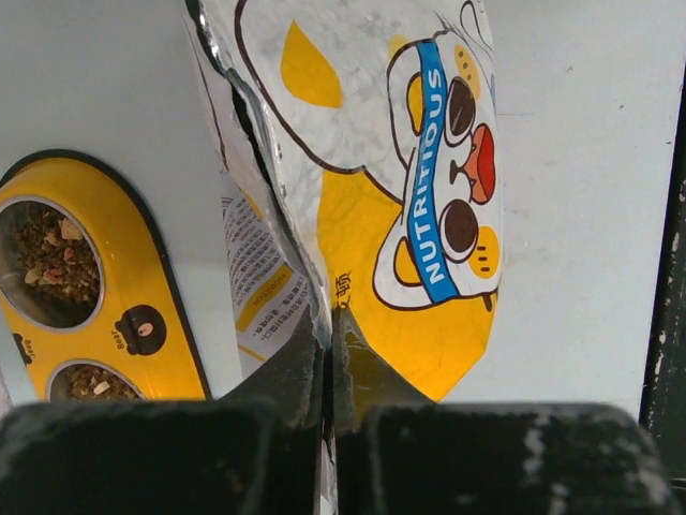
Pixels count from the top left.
distance camera to the spot at (224, 387) (meters): 0.487
distance from camera to the spot at (298, 195) (meters): 0.107
the spot at (209, 446) depth value (meters): 0.032
